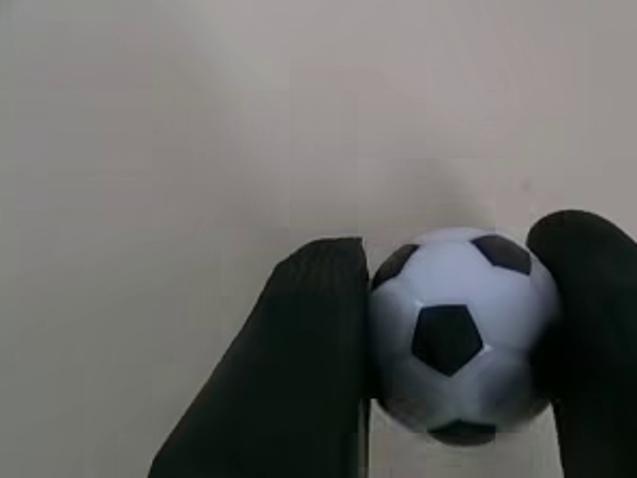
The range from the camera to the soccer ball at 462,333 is 8.0 cm.
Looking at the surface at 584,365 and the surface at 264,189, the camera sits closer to the surface at 584,365.
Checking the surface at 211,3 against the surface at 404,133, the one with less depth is the surface at 404,133.
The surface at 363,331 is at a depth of 8.0 cm.
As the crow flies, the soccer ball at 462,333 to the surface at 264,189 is 6.4 cm.
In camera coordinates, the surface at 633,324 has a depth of 7.1 cm.
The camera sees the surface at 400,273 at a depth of 8.7 cm.
